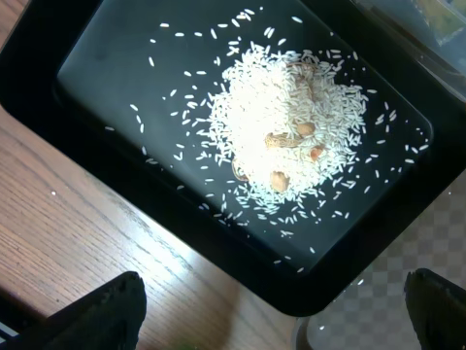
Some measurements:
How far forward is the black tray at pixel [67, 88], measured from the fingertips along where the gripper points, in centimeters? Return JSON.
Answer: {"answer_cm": 16.6}
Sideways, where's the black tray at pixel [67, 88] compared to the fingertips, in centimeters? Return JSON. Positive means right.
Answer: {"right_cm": -15.3}
